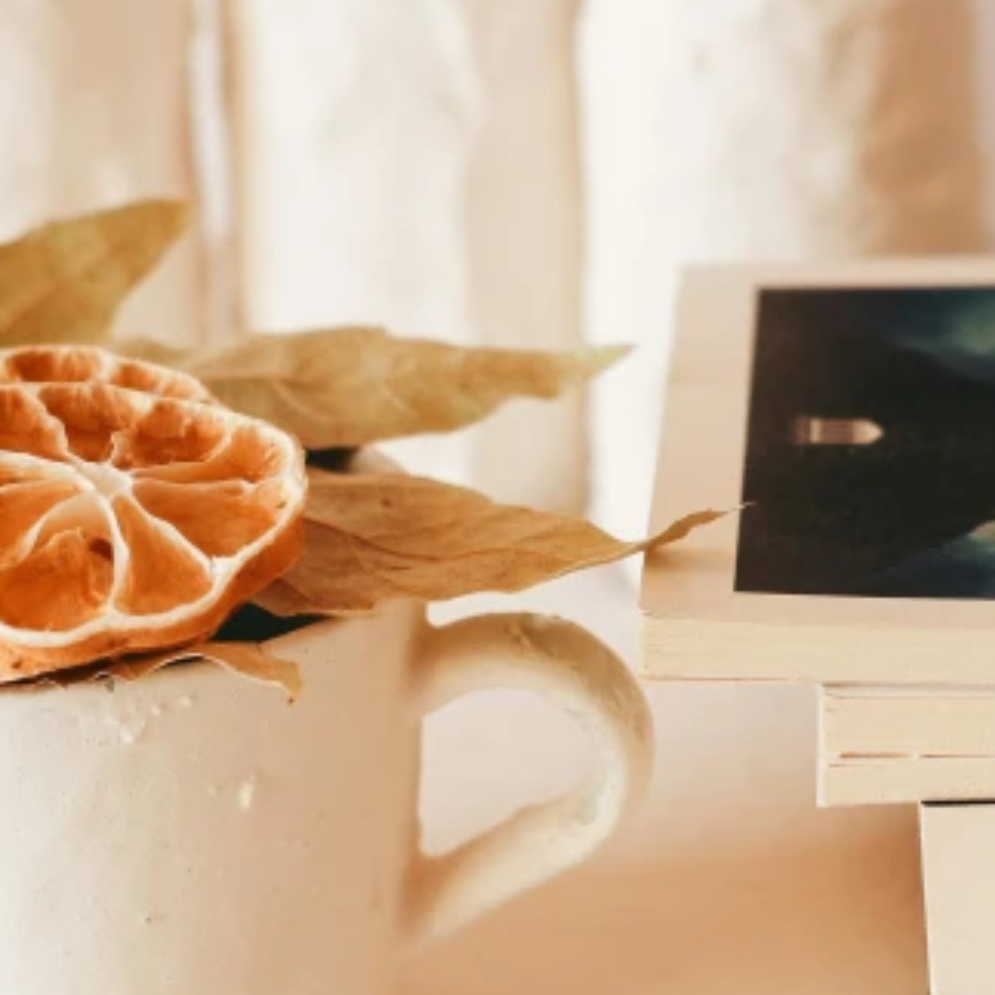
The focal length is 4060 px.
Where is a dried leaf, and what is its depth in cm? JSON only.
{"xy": [374, 380], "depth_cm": 51.2}
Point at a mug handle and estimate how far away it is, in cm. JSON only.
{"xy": [543, 824], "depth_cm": 51.2}
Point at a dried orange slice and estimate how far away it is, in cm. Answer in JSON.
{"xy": [93, 506], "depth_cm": 45.3}
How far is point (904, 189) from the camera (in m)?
0.626
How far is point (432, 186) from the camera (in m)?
0.635
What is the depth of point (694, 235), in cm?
62.2
